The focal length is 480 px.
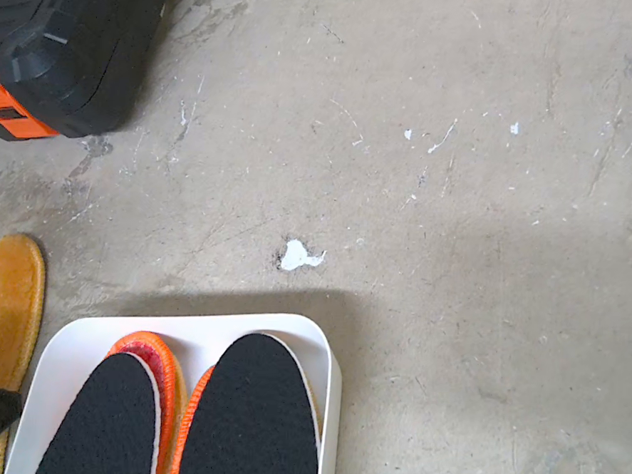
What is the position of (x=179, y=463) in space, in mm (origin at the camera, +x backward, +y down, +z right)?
(-255, 111, -70)

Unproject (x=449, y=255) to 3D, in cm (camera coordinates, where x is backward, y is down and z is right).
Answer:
(-28.6, 1.1, 8.3)

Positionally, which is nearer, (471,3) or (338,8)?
(471,3)

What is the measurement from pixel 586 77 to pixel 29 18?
39.2 centimetres

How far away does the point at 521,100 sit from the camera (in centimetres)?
31.4

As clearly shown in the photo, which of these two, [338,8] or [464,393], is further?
[338,8]

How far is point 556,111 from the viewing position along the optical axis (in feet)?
0.989

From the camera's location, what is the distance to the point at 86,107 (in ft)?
1.252

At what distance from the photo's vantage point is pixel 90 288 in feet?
1.222

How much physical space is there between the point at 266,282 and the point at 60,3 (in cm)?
24.1

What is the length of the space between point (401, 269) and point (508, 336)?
73mm

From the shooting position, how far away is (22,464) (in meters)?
0.302

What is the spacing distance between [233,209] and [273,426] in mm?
162

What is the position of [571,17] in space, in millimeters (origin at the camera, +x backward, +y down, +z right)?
(-329, -145, 182)

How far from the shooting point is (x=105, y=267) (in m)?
0.376

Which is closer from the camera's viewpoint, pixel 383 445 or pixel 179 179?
pixel 383 445

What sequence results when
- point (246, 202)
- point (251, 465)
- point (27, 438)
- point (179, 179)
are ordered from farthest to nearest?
point (179, 179) > point (246, 202) > point (27, 438) > point (251, 465)

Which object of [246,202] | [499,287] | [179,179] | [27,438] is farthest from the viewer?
[179,179]

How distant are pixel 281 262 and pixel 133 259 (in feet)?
0.392

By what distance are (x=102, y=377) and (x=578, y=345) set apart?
27.1cm

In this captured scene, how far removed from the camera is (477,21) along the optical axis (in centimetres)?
35.4

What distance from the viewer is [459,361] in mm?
259

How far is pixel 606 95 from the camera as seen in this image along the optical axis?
0.967ft
